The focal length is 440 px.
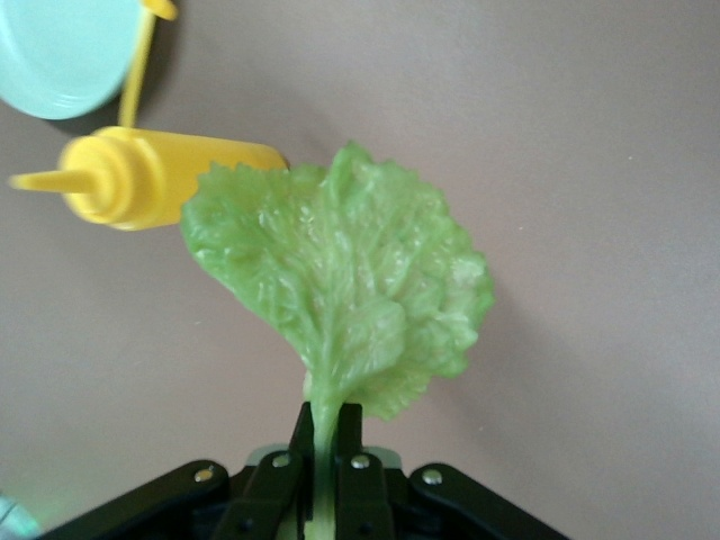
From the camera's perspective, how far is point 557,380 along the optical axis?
0.941 ft

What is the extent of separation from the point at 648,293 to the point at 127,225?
11.46 inches

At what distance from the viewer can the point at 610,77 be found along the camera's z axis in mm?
248

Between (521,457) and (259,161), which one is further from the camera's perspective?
(521,457)

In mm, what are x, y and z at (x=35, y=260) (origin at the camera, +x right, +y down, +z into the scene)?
(-316, -11, 416)

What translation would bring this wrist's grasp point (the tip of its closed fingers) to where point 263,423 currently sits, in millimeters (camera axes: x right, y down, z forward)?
(-73, 68, 203)

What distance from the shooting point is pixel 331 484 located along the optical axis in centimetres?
12.6

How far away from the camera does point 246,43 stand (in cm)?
31.1

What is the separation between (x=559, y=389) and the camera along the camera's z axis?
0.943 feet

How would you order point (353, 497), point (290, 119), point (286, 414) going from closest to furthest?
point (353, 497) < point (290, 119) < point (286, 414)

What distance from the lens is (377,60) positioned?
11.25 inches

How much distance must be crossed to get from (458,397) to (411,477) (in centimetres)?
21.1

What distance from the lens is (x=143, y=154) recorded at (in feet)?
0.630

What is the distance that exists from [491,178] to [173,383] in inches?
12.53

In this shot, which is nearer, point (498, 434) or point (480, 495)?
point (480, 495)

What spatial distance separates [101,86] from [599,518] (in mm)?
487

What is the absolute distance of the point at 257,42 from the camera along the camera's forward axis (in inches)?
12.14

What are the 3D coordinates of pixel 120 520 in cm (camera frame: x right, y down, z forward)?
(-5.2, 5.4, 9.3)

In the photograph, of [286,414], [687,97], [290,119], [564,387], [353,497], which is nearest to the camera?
[353,497]

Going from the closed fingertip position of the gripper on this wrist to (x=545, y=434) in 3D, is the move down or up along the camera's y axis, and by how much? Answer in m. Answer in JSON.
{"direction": "down", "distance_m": 0.052}

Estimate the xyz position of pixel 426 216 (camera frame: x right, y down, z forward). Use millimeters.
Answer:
(23, -20, 157)

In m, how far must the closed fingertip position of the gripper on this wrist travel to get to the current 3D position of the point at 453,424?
0.177

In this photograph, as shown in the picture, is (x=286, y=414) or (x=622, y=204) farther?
(x=286, y=414)

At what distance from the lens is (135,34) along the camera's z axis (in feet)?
1.081

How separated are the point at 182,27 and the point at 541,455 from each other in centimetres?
40.5

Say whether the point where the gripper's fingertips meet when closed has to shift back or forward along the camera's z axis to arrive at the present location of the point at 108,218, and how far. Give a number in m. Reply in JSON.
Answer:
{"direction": "forward", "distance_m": 0.028}

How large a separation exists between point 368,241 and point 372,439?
23.5 cm
